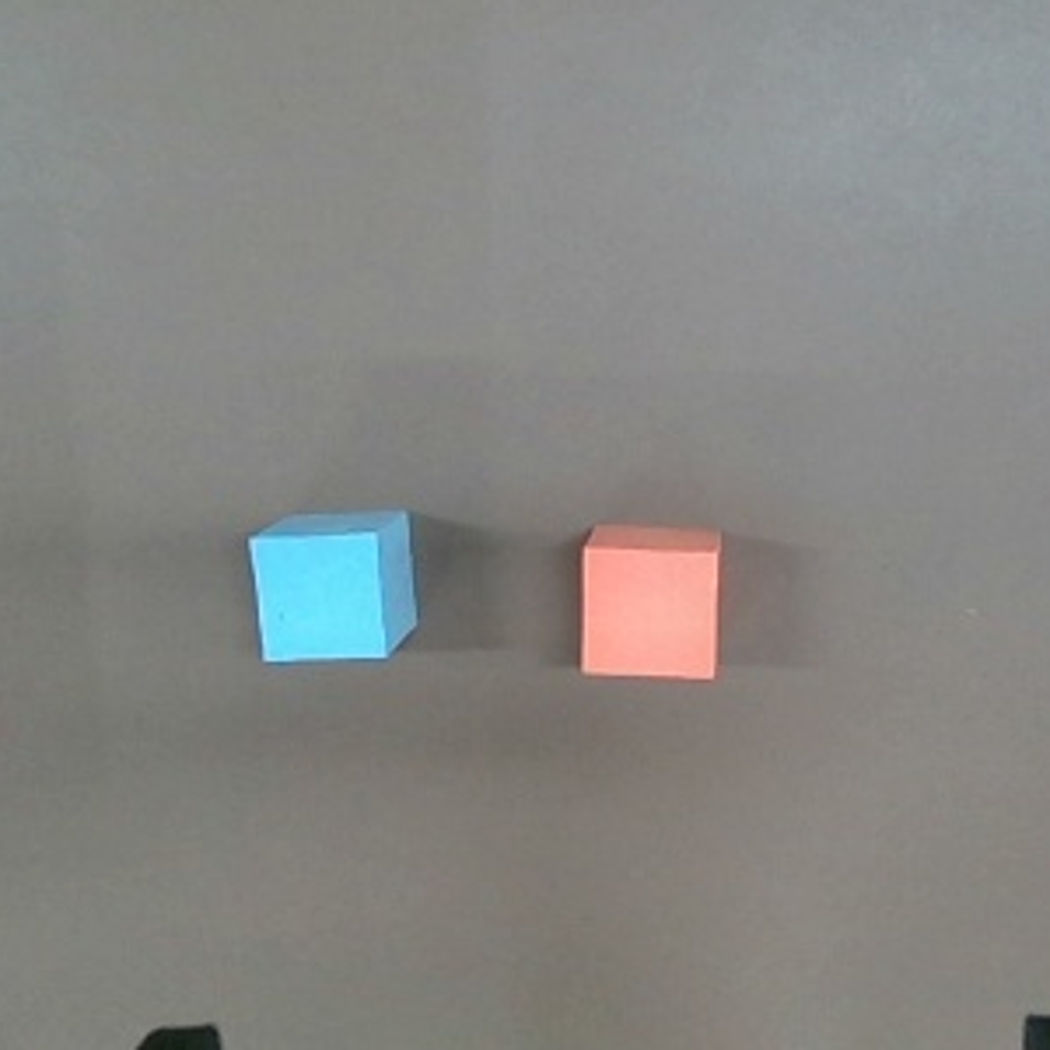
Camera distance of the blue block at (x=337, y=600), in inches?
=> 24.3 inches
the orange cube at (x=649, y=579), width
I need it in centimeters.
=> 6.1 centimeters
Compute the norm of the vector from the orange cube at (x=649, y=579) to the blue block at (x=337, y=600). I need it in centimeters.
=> 14.2 centimeters
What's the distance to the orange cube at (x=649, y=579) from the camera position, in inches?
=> 24.3 inches
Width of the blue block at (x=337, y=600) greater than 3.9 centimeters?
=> yep
